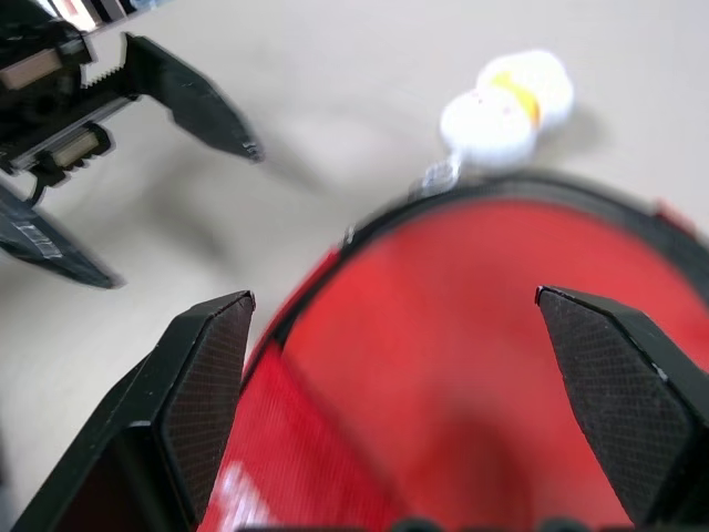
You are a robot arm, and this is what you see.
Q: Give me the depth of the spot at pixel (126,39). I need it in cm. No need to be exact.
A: The depth is 18 cm.
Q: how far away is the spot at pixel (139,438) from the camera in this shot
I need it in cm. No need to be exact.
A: Maybe 6 cm.
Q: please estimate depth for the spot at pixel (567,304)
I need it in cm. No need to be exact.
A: It's about 9 cm away.
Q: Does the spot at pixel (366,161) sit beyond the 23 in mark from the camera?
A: no
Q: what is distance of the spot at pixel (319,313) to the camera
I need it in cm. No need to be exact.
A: The camera is 19 cm from the spot at pixel (319,313).
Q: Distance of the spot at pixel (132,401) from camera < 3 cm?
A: no
